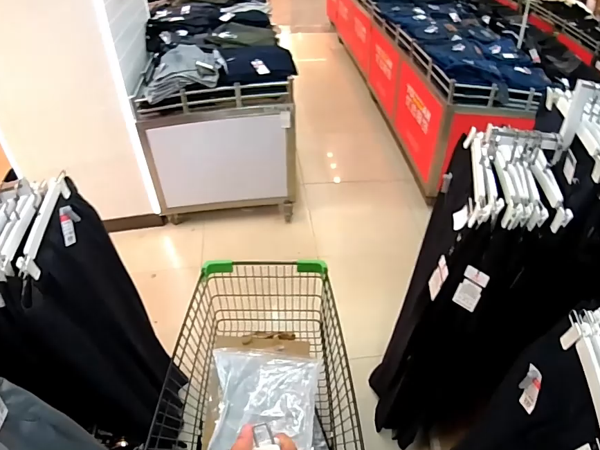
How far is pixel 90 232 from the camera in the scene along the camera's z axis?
0.979 m

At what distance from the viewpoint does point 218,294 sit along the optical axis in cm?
122.9

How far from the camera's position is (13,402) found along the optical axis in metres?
0.572

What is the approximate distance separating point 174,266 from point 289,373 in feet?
4.133

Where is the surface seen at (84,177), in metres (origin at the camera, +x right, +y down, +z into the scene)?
(-1.188, -0.308, 2.153)

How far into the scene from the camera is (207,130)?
1.982 metres

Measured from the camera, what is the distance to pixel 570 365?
0.593 meters

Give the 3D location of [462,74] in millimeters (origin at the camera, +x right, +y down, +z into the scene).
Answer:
(846, -811, 2006)

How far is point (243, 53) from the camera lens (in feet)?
6.340

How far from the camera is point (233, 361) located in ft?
4.044

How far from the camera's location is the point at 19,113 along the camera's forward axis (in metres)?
1.768

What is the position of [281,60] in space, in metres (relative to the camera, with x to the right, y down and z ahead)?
(-0.073, -0.786, 1.910)

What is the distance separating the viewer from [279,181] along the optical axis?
220.0 centimetres
